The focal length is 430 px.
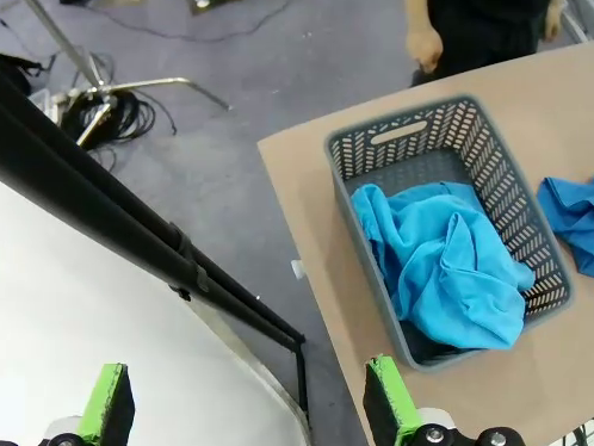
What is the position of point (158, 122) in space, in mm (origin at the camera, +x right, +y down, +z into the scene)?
(-599, -444, 1789)

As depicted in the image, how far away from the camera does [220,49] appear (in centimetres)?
190.0

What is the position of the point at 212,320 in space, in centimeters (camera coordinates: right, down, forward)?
(-28.5, 33.0, 143.1)

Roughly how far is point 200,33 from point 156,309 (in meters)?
1.46

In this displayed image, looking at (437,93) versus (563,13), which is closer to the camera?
(437,93)

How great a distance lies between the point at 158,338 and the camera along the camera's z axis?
0.89 meters

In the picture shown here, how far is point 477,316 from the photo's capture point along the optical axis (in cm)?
42.8

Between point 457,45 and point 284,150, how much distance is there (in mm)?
503

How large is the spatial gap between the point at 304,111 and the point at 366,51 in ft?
1.39

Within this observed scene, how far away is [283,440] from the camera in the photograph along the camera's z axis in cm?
101.0

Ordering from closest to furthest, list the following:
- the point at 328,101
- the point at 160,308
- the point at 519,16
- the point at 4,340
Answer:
1. the point at 4,340
2. the point at 519,16
3. the point at 160,308
4. the point at 328,101

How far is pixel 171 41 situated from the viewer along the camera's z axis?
196.2cm

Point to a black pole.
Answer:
[96,186]

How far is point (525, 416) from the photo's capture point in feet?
1.64

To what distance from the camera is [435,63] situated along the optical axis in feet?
3.00

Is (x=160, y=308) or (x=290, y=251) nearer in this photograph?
(x=160, y=308)

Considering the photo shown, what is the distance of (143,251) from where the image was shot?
27.8cm

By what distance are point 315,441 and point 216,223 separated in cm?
85.4
